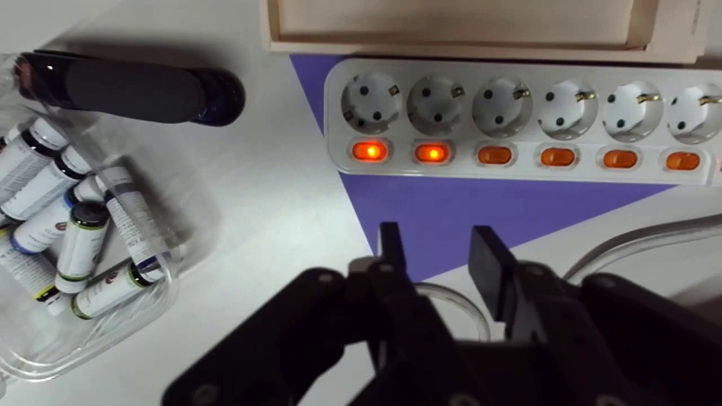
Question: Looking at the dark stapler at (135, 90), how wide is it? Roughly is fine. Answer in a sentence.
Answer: From the image, the width of the dark stapler at (135, 90) is estimated at 34 mm.

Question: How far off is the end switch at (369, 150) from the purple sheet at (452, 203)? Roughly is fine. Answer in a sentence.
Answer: The 3D distance between the purple sheet at (452, 203) and the end switch at (369, 150) comes to 88 mm.

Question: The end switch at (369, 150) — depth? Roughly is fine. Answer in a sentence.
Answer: In this image, the depth of the end switch at (369, 150) is roughly 274 mm.

